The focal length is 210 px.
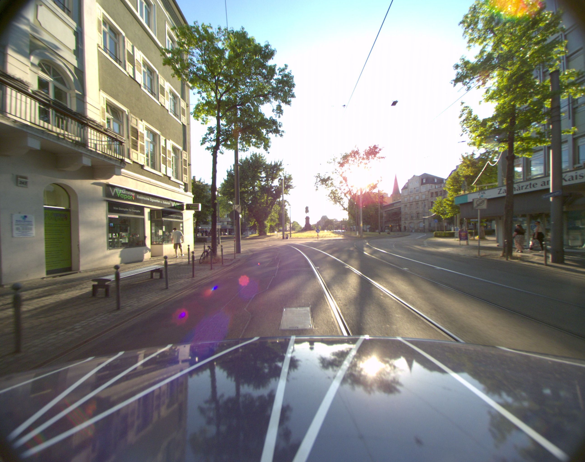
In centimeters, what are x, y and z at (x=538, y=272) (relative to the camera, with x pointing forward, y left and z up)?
(854, -1018, -164)

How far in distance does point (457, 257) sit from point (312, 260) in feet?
31.3

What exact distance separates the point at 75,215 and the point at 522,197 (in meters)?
21.1

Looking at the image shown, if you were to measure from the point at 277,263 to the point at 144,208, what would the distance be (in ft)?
25.9

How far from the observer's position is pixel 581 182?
8.88 m

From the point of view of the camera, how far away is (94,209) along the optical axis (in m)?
8.54

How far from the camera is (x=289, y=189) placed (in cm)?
4902

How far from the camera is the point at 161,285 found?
669 cm

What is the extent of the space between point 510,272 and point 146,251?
58.0 ft

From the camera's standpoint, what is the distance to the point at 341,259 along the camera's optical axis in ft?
41.2

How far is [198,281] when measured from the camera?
24.0ft

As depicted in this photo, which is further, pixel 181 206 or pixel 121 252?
pixel 181 206

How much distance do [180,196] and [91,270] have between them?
752 cm

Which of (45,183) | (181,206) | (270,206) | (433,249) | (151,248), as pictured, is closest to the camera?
(45,183)

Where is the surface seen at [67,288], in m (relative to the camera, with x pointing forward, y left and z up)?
(6.31, 6.94, -1.69)

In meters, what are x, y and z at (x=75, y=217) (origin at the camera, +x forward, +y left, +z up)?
(7.84, 8.33, 0.59)

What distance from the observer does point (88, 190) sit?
8.32m

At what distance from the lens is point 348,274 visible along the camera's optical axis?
825cm

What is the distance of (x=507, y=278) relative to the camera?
24.8ft

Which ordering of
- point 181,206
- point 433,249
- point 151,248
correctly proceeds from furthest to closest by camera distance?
1. point 433,249
2. point 181,206
3. point 151,248

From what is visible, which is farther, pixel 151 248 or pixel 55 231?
pixel 151 248

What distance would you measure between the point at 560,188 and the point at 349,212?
46548 millimetres
